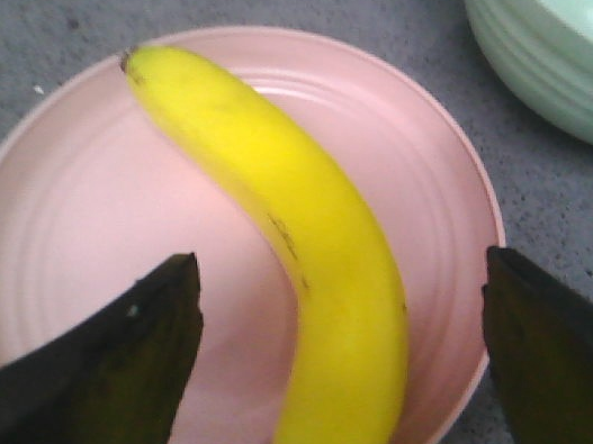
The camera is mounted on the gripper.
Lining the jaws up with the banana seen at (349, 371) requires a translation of 0.3 centimeters right and 4.2 centimeters down.
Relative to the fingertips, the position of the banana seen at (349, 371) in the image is lower.
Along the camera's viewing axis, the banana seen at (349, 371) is 16.0 centimeters out.
